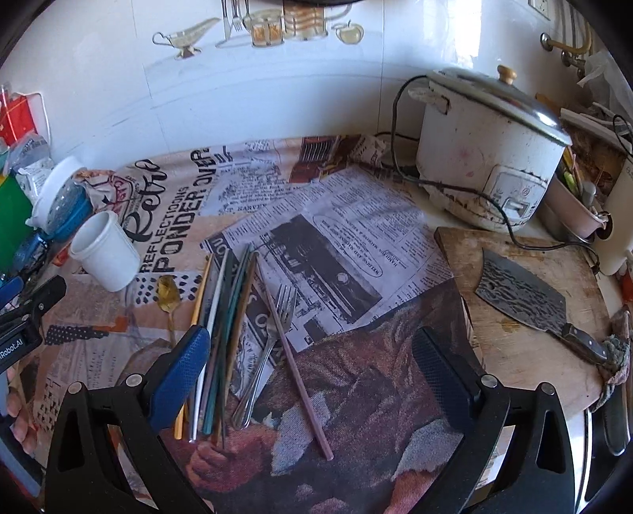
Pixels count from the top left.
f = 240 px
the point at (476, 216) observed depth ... 293 millimetres
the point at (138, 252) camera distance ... 331 millimetres
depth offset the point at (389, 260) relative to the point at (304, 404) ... 99 millimetres
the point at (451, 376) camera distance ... 70 millimetres
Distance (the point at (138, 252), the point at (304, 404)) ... 339 millimetres
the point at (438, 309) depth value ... 241 millimetres
